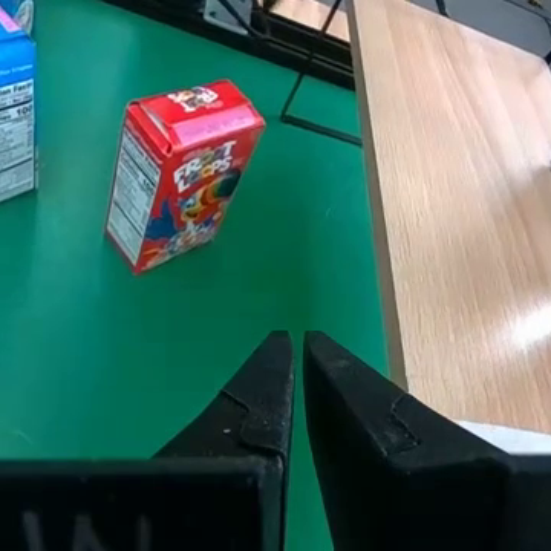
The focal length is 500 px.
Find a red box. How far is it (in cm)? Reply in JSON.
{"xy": [193, 127], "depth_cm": 26.7}
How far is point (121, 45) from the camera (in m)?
0.478
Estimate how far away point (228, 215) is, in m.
0.409
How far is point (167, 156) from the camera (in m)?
0.258
